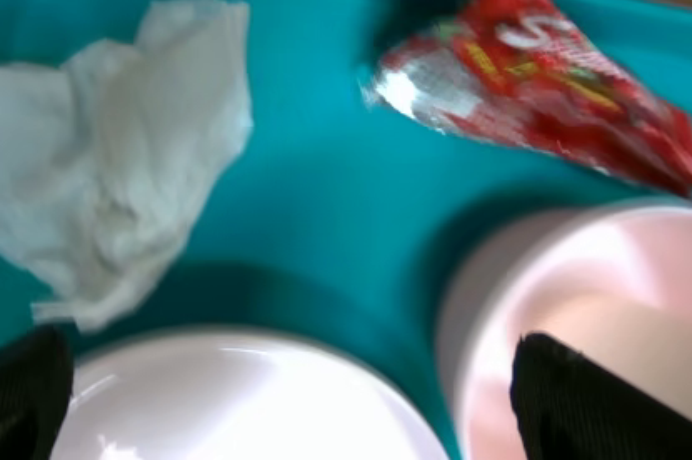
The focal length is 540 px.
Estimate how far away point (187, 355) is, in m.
0.186
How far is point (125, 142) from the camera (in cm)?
14.2
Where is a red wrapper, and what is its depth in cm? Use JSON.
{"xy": [502, 77], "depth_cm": 15.8}
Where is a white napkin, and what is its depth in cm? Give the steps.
Position in the image: (77, 152)
Endpoints: (68, 60), (134, 306)
Apparent span = sqrt((134 - 68)**2 + (306 - 60)**2) = 255 px
Actual span ~ 7.5 cm
Distance from the camera = focal length * actual span / apparent span = 540 * 7.5 / 255 = 15.9 cm
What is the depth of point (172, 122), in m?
0.141
